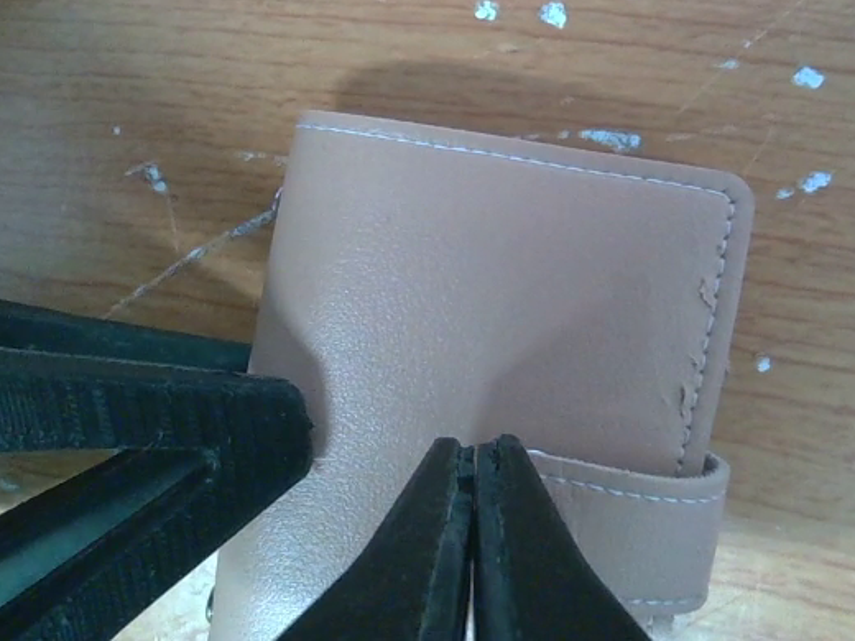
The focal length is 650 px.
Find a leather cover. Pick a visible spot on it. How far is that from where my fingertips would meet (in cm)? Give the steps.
Where the fingertips would meet: pixel (483, 462), depth ≈ 9.6 cm
Leather cover: pixel (471, 288), depth ≈ 10.0 cm
Forward = object depth - fingertip depth = 10.0 - 9.6 = 0.4 cm
Right of the fingertips ≈ -0.2 cm
Down from the fingertips ≈ -2.6 cm
Total distance = sqrt(forward^2 + right^2 + down^2) = sqrt(0.4^2 + (-0.2)^2 + (-2.6)^2) = 2.6 cm
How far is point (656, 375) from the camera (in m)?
0.10
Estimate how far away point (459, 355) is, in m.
0.10
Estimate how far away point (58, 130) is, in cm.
13.3
